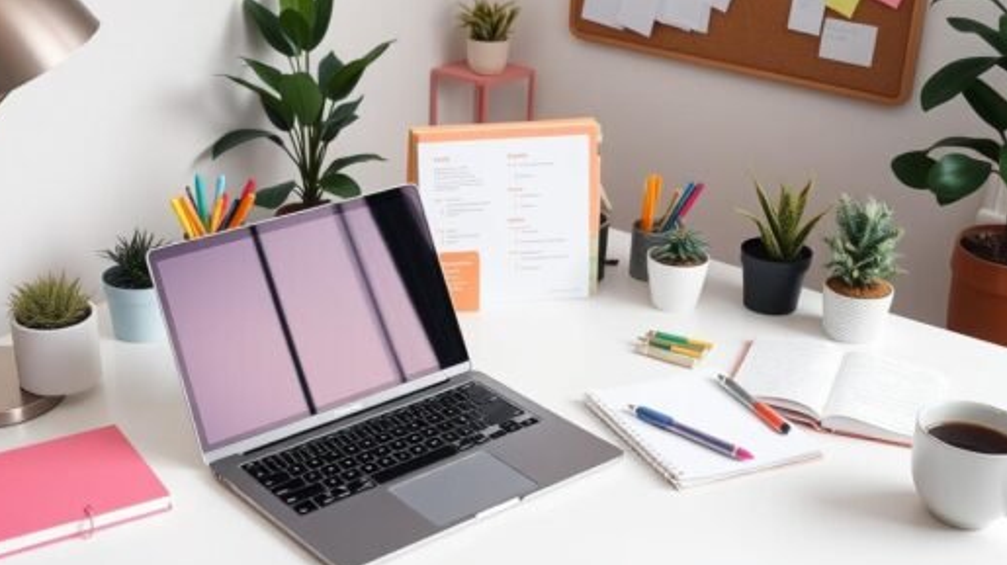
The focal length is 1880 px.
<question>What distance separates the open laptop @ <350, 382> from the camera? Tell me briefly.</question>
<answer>Approximately 1.53 meters.</answer>
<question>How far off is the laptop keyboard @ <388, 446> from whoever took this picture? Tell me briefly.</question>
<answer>Looks like 1.48 meters.</answer>
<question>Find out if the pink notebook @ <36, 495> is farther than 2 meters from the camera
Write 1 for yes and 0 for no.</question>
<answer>0</answer>
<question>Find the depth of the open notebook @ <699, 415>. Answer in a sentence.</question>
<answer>Its depth is about 1.54 meters.</answer>
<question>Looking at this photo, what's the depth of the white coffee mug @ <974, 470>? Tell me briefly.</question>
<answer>Roughly 1.38 meters from the viewpoint.</answer>
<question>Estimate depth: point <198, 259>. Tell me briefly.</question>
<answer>Looks like 1.49 meters.</answer>
